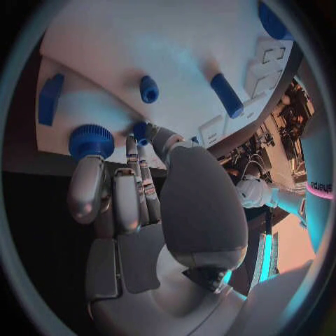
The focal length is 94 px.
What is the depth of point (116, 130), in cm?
10.7
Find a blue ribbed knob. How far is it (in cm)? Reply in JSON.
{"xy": [91, 142], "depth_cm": 8.7}
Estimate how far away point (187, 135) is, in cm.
18.1
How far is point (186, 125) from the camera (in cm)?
14.6
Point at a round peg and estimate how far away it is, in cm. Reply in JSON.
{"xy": [149, 89], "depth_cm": 5.5}
